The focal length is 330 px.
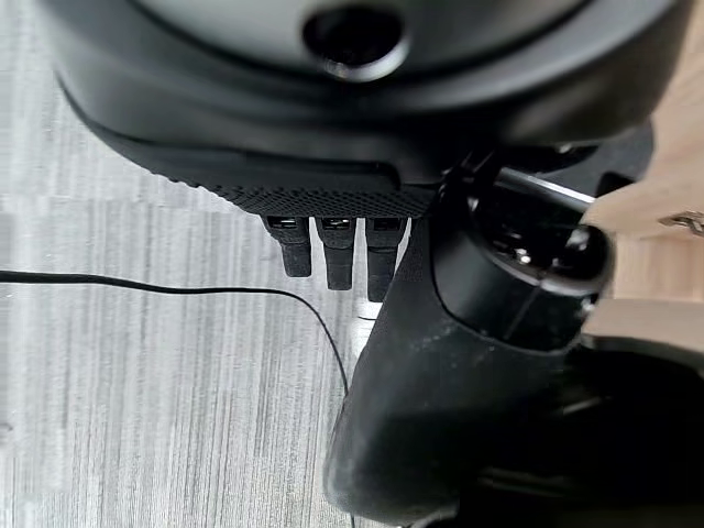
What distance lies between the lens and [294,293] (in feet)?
2.094

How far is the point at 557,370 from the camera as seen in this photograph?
6.4 centimetres

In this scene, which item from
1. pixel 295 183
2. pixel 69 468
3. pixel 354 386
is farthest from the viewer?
pixel 69 468

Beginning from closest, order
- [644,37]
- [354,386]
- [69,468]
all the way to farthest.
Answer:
[644,37], [354,386], [69,468]

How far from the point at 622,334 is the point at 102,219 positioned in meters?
0.796

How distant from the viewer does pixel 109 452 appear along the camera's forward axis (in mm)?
620

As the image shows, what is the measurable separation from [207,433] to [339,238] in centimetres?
65.7

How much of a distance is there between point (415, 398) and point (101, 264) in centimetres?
75.5

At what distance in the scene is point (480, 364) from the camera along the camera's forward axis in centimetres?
6.5

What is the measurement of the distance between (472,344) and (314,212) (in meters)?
0.050

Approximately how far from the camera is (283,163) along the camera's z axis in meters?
0.059

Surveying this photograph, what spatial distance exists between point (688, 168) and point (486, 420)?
47.9 cm

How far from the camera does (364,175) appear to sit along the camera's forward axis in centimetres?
6.1

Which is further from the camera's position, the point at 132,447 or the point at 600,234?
the point at 132,447

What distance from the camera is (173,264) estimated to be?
631 millimetres

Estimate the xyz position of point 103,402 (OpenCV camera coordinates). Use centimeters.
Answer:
(-49.2, 23.3, 62.2)

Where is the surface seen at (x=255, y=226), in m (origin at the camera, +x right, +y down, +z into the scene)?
(-0.213, -0.097, 0.634)

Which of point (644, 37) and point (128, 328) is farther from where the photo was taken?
point (128, 328)

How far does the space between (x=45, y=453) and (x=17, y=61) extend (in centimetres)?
76.1

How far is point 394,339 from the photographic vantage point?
0.236ft

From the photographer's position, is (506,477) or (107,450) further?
(107,450)

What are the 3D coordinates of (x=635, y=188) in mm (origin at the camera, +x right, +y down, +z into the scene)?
(359, -118, 448)

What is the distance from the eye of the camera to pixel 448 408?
0.071m
